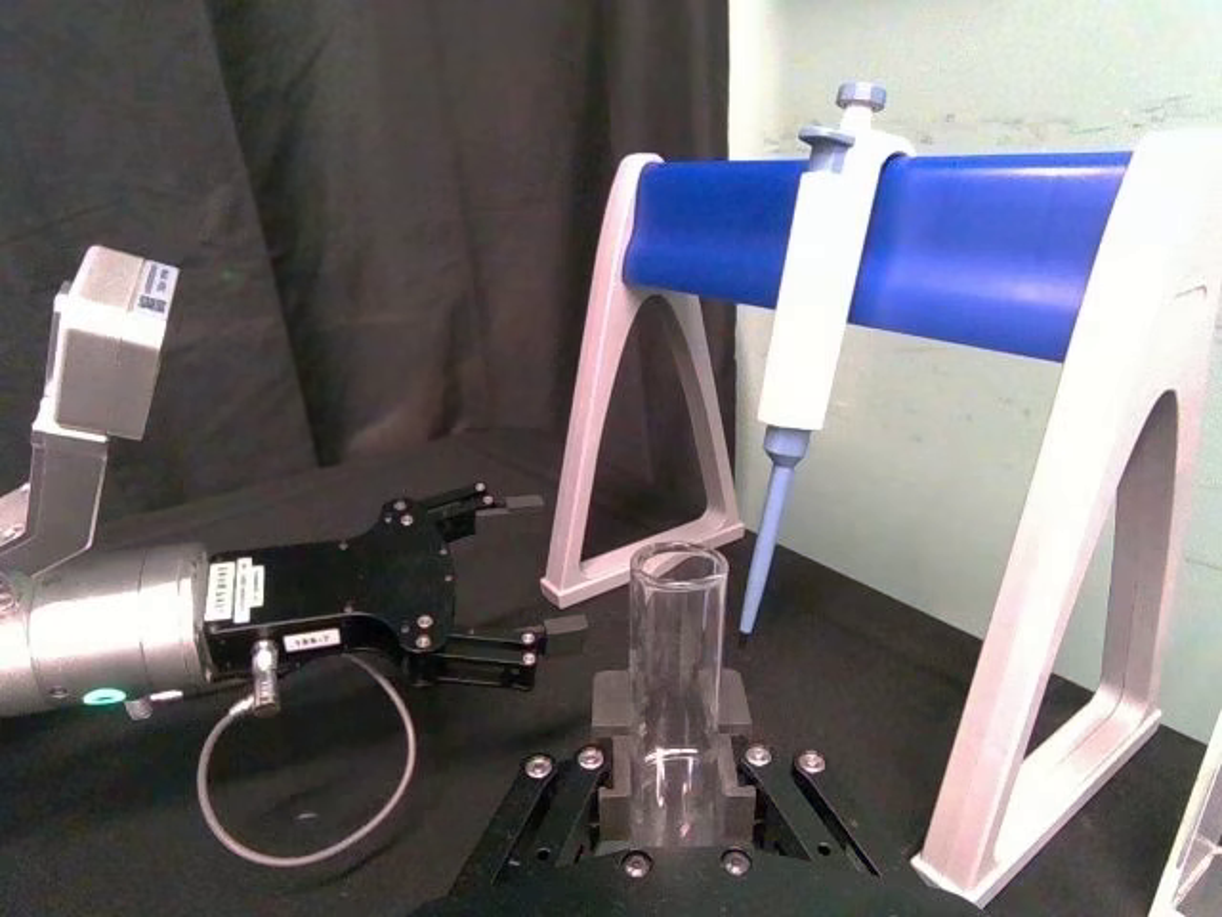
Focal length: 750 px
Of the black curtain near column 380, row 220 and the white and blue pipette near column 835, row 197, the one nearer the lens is the white and blue pipette.
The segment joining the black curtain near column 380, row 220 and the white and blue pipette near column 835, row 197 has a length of 0.52 m.
